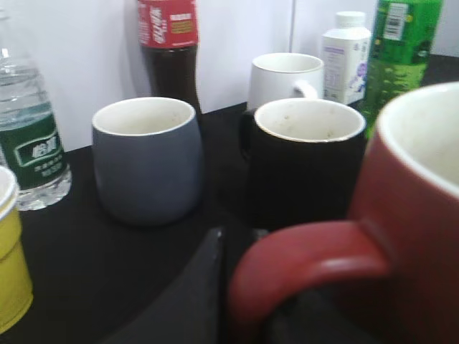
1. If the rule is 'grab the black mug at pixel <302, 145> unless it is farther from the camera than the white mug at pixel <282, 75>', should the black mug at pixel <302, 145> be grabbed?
Yes.
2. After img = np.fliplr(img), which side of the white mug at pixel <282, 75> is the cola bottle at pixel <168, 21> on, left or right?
Right.
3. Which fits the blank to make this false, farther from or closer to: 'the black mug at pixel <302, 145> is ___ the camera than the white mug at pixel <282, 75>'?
Farther from.
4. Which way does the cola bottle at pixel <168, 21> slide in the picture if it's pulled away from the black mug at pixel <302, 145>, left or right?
Left.
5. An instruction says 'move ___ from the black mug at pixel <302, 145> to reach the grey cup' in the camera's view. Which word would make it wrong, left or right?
Right.
